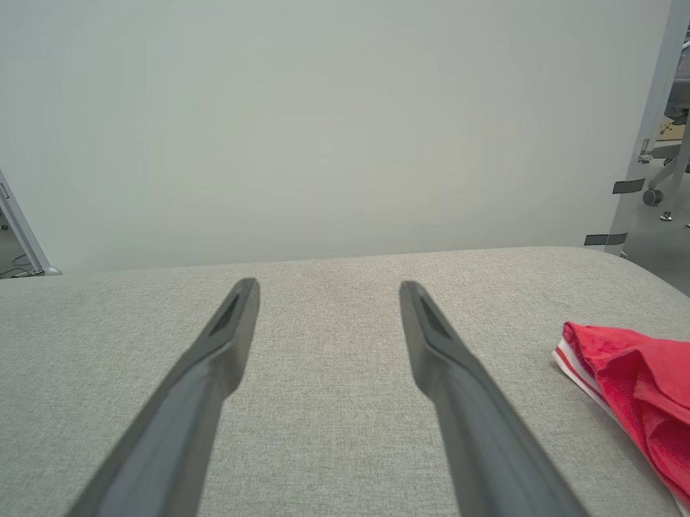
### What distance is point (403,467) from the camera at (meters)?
Depth: 0.218 meters.

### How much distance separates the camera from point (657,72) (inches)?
Around 20.4 inches.

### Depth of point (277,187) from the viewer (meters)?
Its depth is about 0.651 meters.

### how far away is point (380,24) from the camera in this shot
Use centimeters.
Point (380,24) sits about 51.3 centimeters away.

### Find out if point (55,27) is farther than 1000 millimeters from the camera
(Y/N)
N.

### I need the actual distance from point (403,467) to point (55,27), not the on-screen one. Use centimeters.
I'd say 80.4 centimeters.

